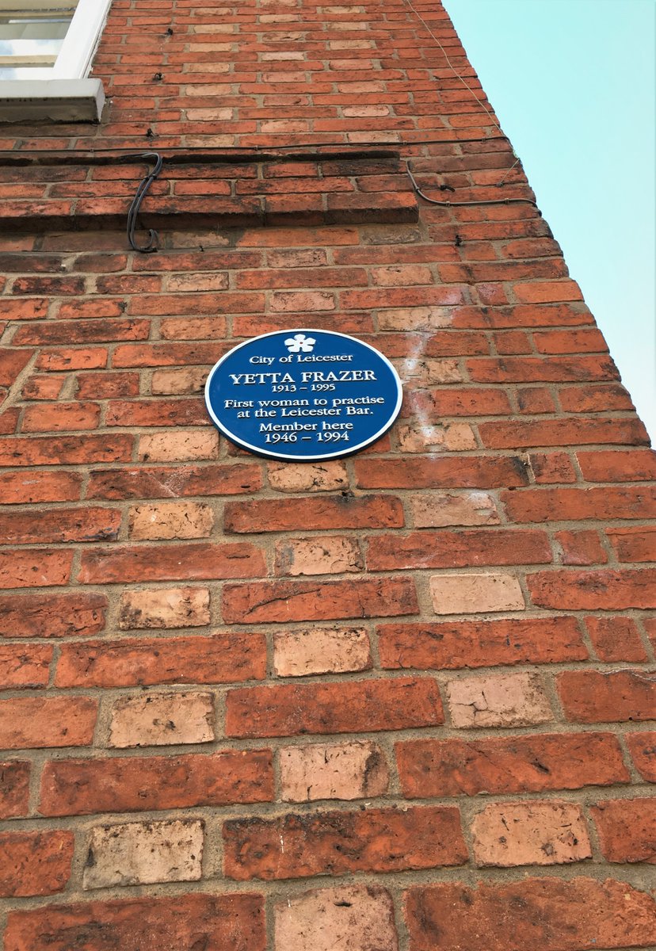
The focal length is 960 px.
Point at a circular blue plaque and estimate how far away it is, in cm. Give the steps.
Pixel: (303, 395)
Edges: (205, 395), (401, 394)
Size in the image = sqrt((401 - 205)^2 + (395 - 394)^2) = 196 px
True size ≈ 25.5 cm
Depth = focal length * true size / size in the image = 960 * 25.5 / 196 = 124.9 cm
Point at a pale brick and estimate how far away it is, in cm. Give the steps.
Pixel: (529, 834)
Edges: (472, 835), (586, 833)
Size in the image = sqrt((586 - 472)^2 + (835 - 833)^2) = 114 px
True size ≈ 11.3 cm
Depth = focal length * true size / size in the image = 960 * 11.3 / 114 = 95.2 cm
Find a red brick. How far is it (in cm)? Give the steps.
Pixel: (343, 843)
Edges: (225, 851), (461, 836)
Size in the image = sqrt((461 - 225)^2 + (851 - 836)^2) = 236 px
True size ≈ 23.2 cm
Depth = focal length * true size / size in the image = 960 * 23.2 / 236 = 94.4 cm
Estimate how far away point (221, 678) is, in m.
1.029
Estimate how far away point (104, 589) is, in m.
1.089
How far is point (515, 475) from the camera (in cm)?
118.3
